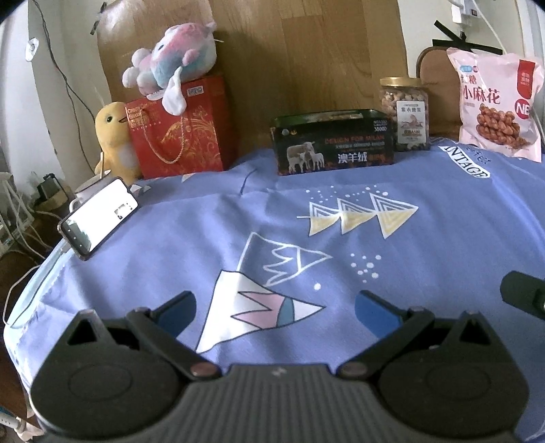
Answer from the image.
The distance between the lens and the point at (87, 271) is 284 mm.
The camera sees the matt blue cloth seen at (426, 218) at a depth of 253 mm.
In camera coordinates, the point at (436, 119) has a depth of 465 mm.
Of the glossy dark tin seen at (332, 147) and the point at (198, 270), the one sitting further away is the glossy dark tin seen at (332, 147).
